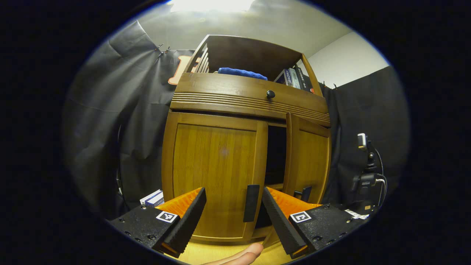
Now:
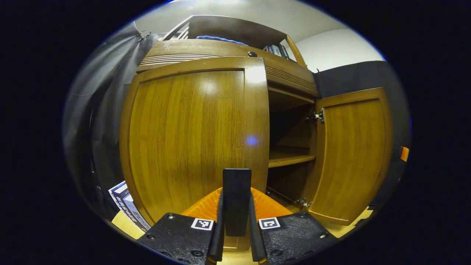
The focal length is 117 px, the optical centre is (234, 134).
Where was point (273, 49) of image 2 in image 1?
[290, 73]
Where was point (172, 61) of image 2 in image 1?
[201, 101]
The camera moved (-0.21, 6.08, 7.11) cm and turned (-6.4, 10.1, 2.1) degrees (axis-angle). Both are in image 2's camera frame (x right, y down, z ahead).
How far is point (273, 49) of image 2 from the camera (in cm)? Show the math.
In image 1: (290, 73)
Lens distortion: too large to triangulate
Depth ≈ 42.7 cm
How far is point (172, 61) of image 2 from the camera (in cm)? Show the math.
In image 1: (201, 101)
Lens distortion: too large to triangulate
Depth ≈ 18.4 cm
